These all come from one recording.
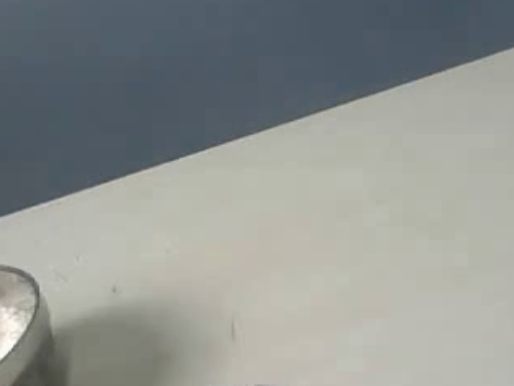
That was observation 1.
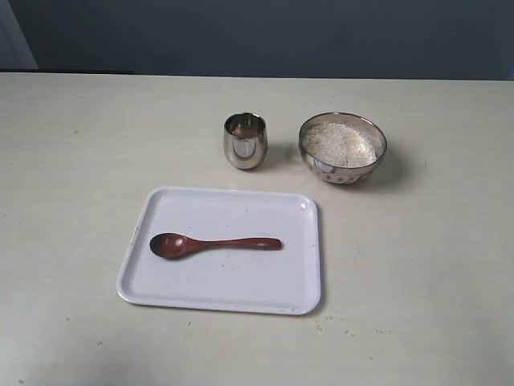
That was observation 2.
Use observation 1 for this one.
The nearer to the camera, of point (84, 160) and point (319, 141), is point (319, 141).
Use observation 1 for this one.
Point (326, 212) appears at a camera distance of 544 millimeters.
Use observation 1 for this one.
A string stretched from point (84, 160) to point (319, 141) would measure 384 millimeters.
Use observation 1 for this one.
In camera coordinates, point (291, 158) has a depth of 631 millimeters.
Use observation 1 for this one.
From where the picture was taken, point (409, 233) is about 493 millimeters away.
